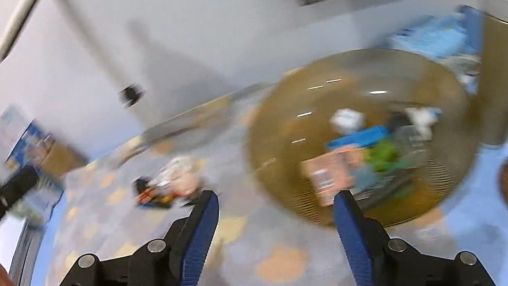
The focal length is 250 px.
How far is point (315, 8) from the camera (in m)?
0.419
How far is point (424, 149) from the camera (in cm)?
25.2
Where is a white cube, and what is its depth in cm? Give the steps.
Location: (347, 120)
Opposite edges: (330, 121), (364, 121)
Span in pixels = 364 - 330 = 34 px
True span ≈ 4.6 cm
Depth = focal length · true span / span in pixels = 250 · 4.6 / 34 = 33.8 cm
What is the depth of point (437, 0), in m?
0.400
